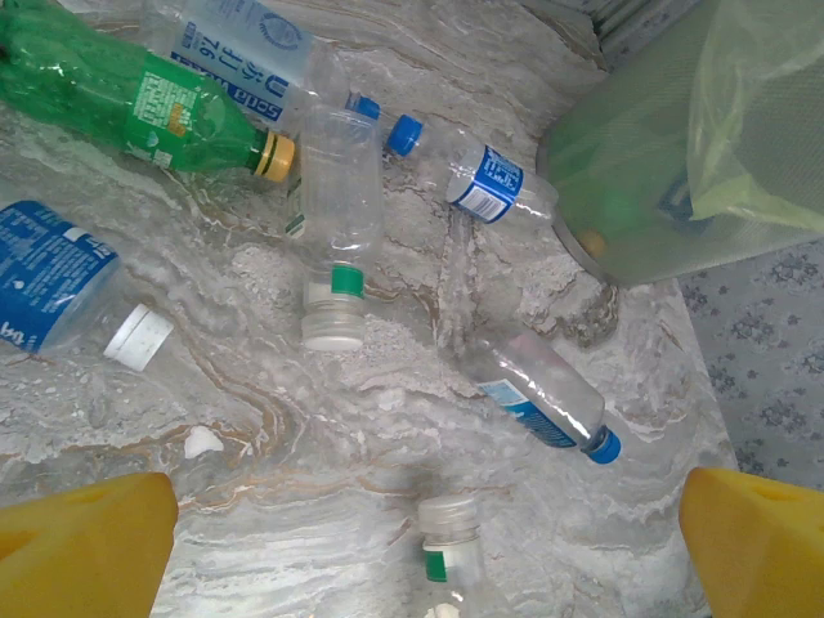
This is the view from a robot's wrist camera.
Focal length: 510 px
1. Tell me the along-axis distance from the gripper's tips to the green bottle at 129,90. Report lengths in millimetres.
about 224 millimetres
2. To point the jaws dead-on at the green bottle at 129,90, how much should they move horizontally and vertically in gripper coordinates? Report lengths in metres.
left: 0.160 metres / up: 0.062 metres
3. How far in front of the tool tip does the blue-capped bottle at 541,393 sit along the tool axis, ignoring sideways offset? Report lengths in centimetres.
about 25.2 centimetres
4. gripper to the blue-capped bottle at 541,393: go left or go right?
right
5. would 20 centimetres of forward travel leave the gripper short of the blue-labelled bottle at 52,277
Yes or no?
no
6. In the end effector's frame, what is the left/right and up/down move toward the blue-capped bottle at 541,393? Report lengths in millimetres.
right: 89 millimetres / down: 151 millimetres
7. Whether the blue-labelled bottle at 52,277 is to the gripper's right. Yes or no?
no
